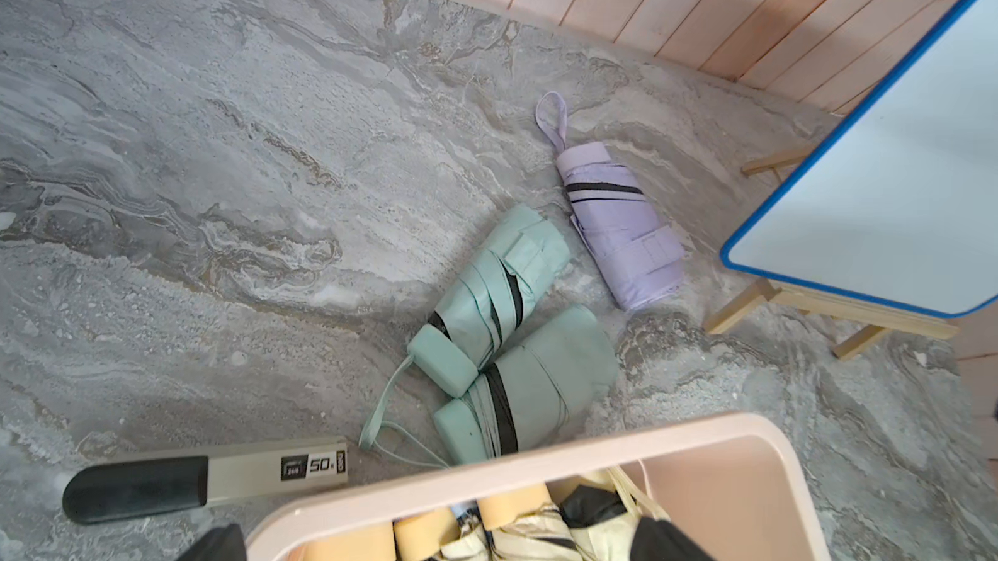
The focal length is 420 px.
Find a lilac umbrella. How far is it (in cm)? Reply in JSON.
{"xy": [623, 226], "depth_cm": 38.3}
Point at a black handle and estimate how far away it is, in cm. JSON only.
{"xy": [141, 490], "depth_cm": 21.9}
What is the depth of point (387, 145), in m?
0.383
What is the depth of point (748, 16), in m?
0.504
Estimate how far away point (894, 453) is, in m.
0.453
